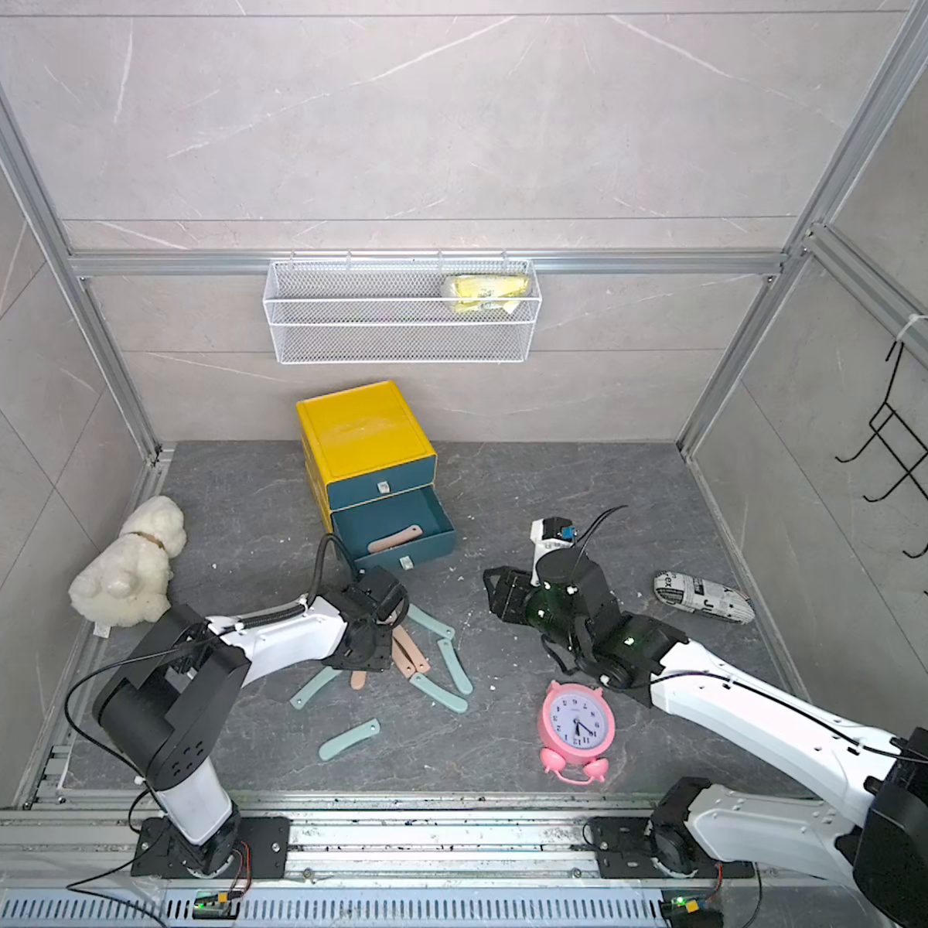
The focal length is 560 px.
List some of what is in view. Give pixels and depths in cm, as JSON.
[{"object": "white plush dog toy", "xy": [124, 585], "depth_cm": 86.9}]
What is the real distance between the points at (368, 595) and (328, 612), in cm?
11.1
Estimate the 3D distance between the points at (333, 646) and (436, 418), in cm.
69.9
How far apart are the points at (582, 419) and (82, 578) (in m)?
1.00
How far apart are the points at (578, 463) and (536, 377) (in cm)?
21.2
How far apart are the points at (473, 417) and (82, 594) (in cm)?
81.2
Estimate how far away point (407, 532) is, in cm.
98.0
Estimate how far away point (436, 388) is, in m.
1.16
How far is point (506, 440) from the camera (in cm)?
124.9
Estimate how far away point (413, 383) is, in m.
1.15
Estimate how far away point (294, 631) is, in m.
0.58
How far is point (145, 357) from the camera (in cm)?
110.3
